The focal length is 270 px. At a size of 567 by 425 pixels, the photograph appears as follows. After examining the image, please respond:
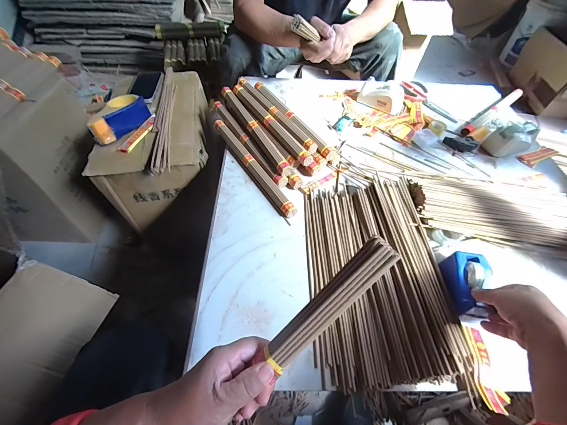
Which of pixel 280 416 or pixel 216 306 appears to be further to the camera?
pixel 280 416

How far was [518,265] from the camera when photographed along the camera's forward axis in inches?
18.45

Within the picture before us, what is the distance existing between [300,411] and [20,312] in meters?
0.641

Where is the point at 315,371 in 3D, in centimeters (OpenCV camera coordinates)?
(4.4, 22.1, 36.9)

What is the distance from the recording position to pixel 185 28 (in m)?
1.233

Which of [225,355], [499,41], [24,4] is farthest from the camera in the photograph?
[499,41]

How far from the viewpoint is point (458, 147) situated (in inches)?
25.30

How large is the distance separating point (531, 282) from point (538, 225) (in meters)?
0.110

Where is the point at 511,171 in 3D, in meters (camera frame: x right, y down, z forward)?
(0.521, -0.094, 0.608)

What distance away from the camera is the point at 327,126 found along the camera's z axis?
68.0 centimetres

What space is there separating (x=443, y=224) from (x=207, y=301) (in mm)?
435

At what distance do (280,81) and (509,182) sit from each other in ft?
2.100

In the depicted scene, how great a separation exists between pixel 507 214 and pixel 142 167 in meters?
0.771

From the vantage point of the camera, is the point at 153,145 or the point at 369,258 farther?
the point at 153,145

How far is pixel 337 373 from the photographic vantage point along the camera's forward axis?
362 mm

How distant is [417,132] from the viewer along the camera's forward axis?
0.660m

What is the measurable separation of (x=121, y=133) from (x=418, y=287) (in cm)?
72.6

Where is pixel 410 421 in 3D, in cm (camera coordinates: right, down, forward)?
(31.3, 51.5, 65.2)

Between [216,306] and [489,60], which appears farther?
[489,60]

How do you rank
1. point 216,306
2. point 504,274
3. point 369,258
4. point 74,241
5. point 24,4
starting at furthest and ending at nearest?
point 24,4, point 74,241, point 504,274, point 216,306, point 369,258

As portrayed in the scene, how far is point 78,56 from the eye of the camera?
1410mm

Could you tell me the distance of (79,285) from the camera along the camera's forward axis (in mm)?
482

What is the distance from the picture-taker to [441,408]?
67.7 cm
